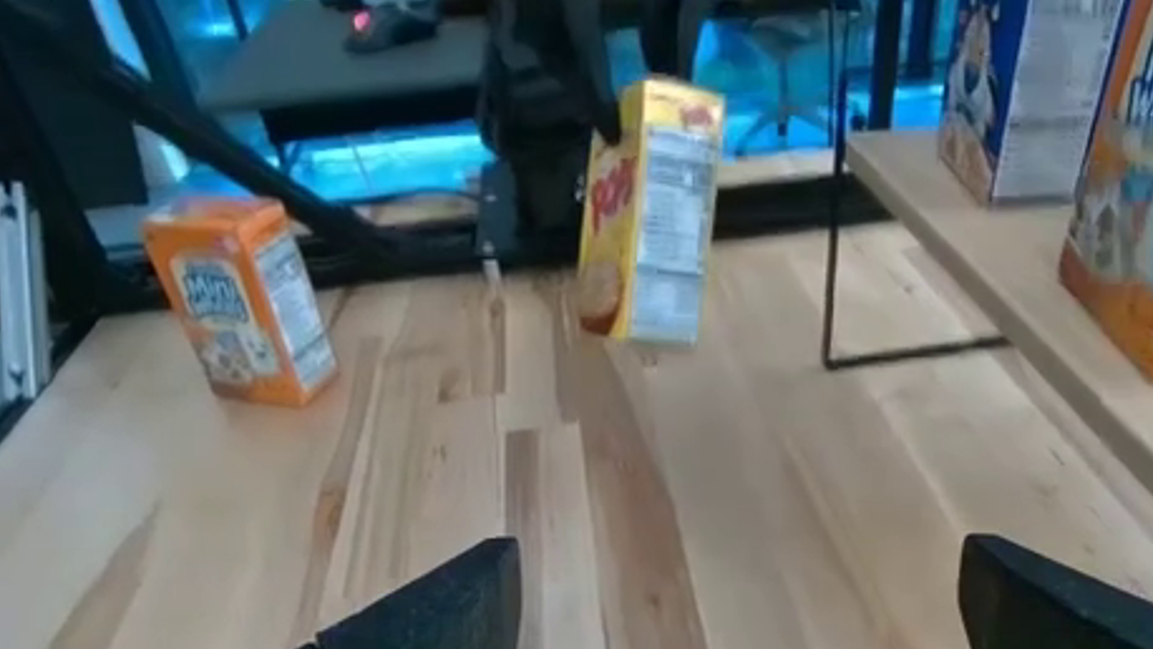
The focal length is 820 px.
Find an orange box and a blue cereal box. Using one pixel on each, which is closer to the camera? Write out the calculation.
Orange box: at (222, 250), depth ≈ 45.9 cm
Blue cereal box: at (1040, 21), depth ≈ 30.4 cm
Comparison: 30.4 < 45.9
Closer: blue cereal box
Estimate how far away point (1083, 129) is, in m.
0.33
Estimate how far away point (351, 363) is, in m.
0.56
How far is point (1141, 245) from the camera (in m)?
0.24
